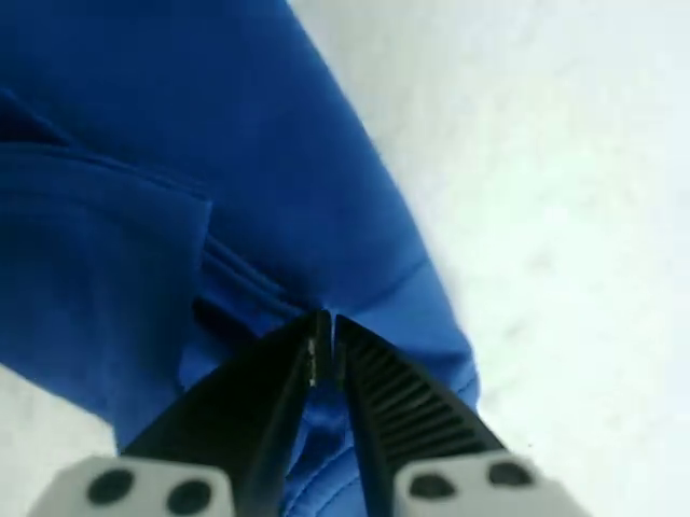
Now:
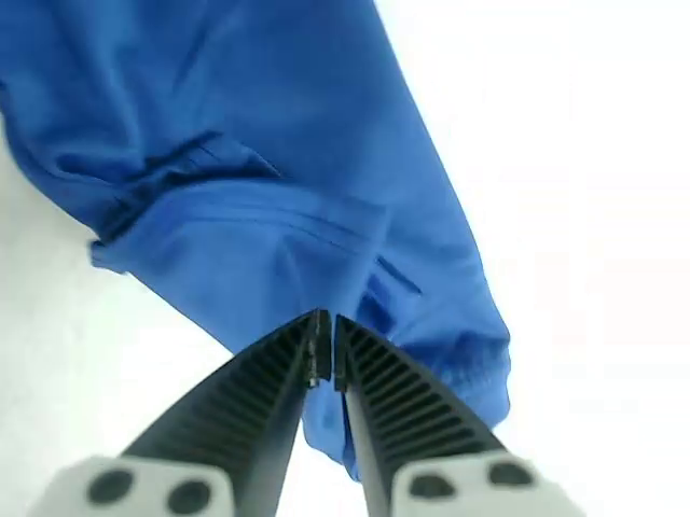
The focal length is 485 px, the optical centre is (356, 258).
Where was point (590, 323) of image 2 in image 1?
[623, 292]
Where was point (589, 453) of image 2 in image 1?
[627, 468]
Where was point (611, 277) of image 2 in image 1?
[657, 218]
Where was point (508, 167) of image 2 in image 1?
[461, 52]
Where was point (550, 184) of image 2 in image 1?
[540, 74]
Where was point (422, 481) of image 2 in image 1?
on the gripper
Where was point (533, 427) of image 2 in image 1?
[540, 440]
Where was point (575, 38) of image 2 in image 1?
out of view
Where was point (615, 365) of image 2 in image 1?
[666, 349]
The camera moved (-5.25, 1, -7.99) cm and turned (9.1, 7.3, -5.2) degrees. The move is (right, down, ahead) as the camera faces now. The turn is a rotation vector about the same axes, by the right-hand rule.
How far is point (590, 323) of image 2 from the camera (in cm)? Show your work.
Same point in image 1: (623, 292)
Lens distortion: small
Without the rotation = (623, 292) rotated by (-9.1, -7.3, 5.2) degrees = (546, 387)
Shift in y = 387 - 323 = 64 px
Pixels from centre = 387 - 258 = 129 px
Depth = (focal length * move down - pixels from centre * move ahead) / shift = (485 * 1 - 129 * (-7.99)) / 64 = (485 - (-1030.71)) / 64 = 1515.71 / 64 = 23.7 cm
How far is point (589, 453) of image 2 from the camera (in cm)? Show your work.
Same point in image 1: (627, 468)
Lens distortion: small
Without the rotation = (627, 468) rotated by (-9.1, -7.3, 5.2) degrees = (547, 573)
Shift in y = 573 - 453 = 120 px
Pixels from centre = 573 - 258 = 315 px
Depth = (focal length * move down - pixels from centre * move ahead) / shift = (485 * 1 - 315 * (-7.99)) / 120 = (485 - (-2516.85)) / 120 = 3001.85 / 120 = 25.0 cm
